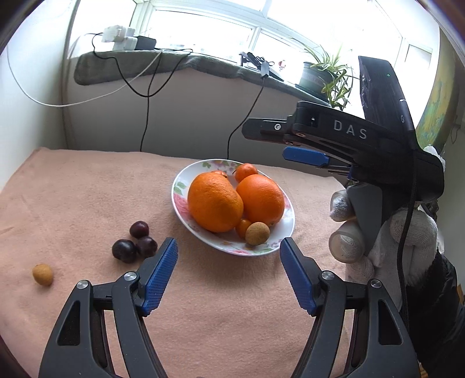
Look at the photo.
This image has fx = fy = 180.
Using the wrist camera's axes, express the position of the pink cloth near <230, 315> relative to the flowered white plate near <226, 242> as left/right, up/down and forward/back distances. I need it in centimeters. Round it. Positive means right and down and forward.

(+0, +7, -5)

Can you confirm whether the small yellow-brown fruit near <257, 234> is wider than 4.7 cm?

No.

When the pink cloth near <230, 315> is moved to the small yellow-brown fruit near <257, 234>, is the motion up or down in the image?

up

